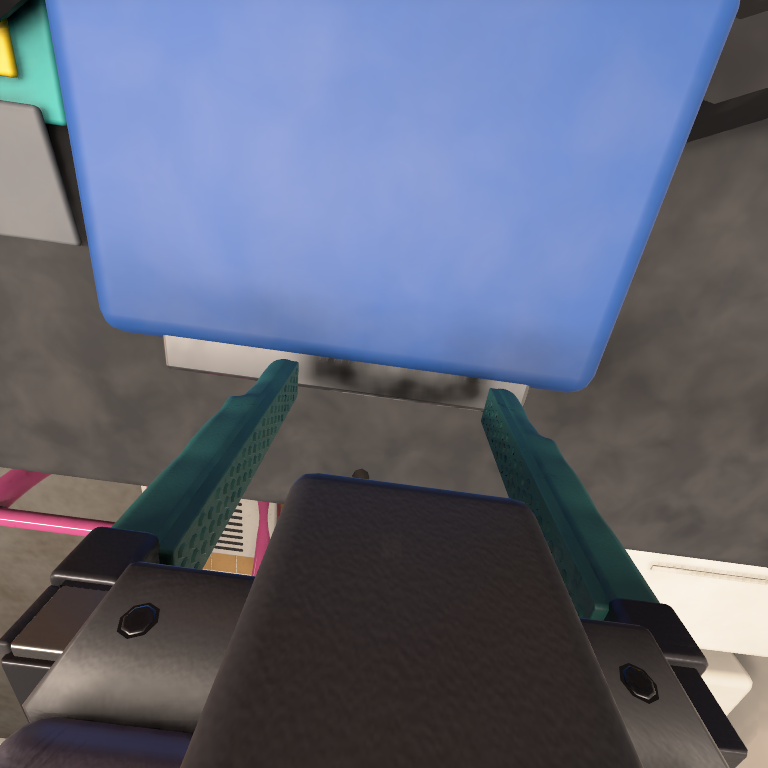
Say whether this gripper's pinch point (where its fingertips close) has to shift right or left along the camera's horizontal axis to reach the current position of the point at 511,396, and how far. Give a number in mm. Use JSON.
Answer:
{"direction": "right", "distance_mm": 48}

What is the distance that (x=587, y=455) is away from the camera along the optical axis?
32.8 cm

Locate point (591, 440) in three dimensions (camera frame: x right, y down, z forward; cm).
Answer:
(17.1, 4.7, 32.1)

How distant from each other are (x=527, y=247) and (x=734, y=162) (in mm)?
190

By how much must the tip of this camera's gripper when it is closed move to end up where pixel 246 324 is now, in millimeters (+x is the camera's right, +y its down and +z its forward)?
(-66, -30, 9)

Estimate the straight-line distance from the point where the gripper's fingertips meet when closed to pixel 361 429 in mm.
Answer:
163

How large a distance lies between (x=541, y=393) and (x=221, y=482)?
0.878ft

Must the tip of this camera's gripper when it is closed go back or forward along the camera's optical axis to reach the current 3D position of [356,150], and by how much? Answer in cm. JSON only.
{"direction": "back", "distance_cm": 2.2}

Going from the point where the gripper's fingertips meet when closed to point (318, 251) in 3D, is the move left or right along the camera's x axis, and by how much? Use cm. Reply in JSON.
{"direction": "left", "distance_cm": 3.1}

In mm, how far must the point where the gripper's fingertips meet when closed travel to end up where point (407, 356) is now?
21

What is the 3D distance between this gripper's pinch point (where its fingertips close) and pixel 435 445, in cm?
17.3

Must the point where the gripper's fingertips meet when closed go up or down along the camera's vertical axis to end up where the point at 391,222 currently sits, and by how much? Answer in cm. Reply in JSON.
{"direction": "up", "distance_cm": 6.8}

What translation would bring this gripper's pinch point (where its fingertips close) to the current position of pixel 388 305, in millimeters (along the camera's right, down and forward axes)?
(-2, -38, 2)

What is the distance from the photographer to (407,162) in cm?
14.8

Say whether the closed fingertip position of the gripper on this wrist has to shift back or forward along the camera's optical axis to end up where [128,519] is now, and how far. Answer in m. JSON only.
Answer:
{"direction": "back", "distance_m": 0.090}

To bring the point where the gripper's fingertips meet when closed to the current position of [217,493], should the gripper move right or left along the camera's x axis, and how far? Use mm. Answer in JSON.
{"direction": "left", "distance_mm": 42}

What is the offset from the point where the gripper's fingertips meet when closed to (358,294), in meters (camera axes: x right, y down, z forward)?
(-0.015, -0.042, 0.001)

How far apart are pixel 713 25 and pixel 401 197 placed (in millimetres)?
114

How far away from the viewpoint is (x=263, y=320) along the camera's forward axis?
17.6 centimetres

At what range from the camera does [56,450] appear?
1.141 ft
